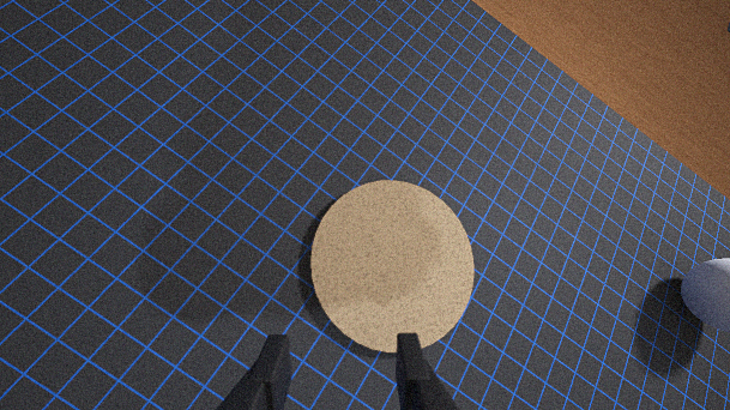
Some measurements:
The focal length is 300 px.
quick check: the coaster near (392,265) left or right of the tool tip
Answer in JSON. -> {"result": "right"}
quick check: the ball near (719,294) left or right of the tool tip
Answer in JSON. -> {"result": "right"}
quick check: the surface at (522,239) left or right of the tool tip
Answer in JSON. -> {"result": "right"}
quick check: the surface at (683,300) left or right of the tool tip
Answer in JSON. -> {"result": "right"}
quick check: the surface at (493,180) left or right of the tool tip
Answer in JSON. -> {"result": "right"}
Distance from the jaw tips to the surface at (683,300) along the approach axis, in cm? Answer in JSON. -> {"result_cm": 7.3}
